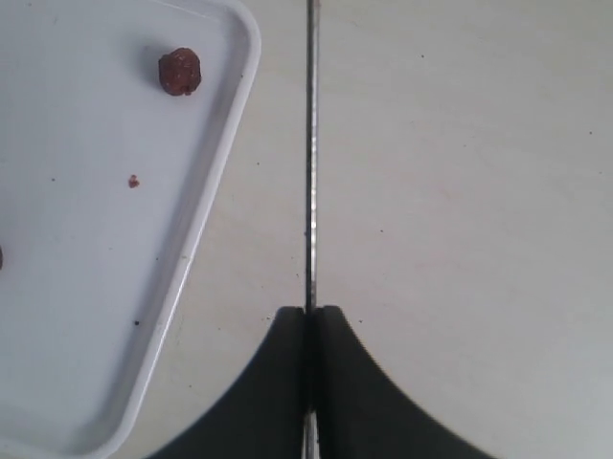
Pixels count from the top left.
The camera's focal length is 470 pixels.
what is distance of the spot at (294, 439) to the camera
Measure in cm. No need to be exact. Maybe 7 cm.
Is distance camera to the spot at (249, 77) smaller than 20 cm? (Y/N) N
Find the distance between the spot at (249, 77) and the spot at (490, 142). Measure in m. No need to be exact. That's roughly 0.14 m.
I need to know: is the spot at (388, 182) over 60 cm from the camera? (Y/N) N
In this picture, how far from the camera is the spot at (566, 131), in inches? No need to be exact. Approximately 11 in.
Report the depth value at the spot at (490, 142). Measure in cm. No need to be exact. Around 26 cm.
